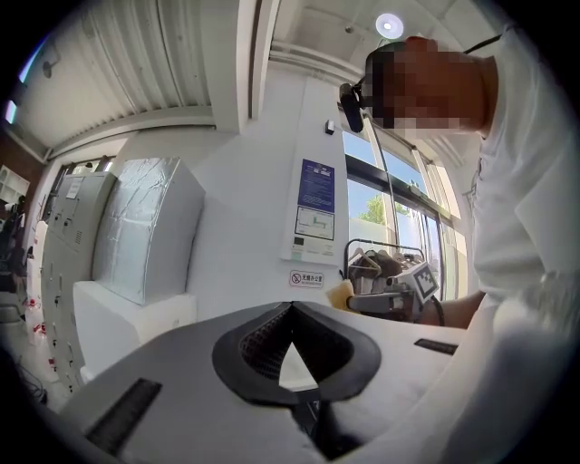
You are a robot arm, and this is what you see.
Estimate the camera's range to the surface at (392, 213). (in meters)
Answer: Roughly 1.58 m
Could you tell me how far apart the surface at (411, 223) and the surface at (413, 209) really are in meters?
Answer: Roughly 0.29 m
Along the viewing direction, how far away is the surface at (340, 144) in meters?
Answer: Roughly 1.30 m
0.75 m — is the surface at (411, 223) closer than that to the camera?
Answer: No
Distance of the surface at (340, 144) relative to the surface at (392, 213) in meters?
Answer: Roughly 1.13 m
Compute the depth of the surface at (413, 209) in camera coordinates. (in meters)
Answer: Roughly 1.86 m
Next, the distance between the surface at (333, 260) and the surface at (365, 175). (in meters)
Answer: Roughly 1.39 m
